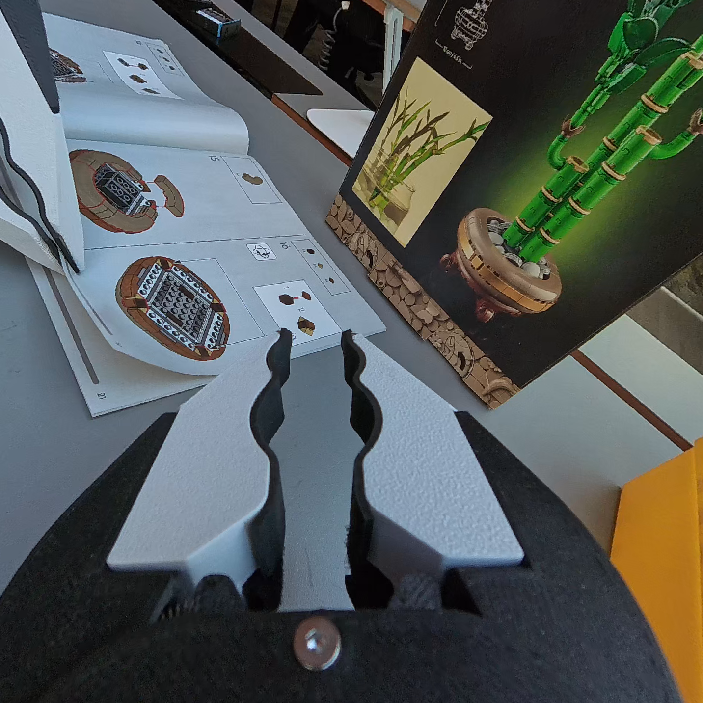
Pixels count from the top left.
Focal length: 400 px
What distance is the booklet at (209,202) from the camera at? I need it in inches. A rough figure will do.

11 in

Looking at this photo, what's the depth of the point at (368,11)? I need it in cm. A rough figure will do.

158 cm

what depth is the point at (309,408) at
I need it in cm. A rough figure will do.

20 cm

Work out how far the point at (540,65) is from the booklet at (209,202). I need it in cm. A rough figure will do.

20 cm

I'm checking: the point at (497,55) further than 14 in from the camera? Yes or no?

No

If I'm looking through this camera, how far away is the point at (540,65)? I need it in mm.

199 mm

